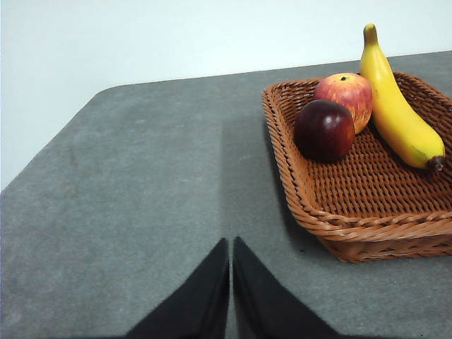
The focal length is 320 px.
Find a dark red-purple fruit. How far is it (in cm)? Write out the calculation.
Position in the image: (323, 128)
Edges: (324, 99), (324, 160)
Span in the image = 160 − 99 = 61 px
Real span ≈ 6.4 cm
Distance from the camera = focal length × real span / span in the image = 320 × 6.4 / 61 = 33.6 cm
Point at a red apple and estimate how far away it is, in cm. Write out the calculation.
Position in the image: (349, 90)
Edges: (326, 77), (370, 114)
Span in the image = √((370 − 326)² + (114 − 77)²) = 57 px
Real span ≈ 6.7 cm
Distance from the camera = focal length × real span / span in the image = 320 × 6.7 / 57 = 37.6 cm
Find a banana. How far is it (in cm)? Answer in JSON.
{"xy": [410, 137], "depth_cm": 31.8}
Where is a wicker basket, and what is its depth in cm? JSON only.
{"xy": [372, 207], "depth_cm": 28.8}
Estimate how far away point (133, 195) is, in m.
0.359
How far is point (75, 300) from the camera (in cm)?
24.9
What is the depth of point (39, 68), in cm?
67.7
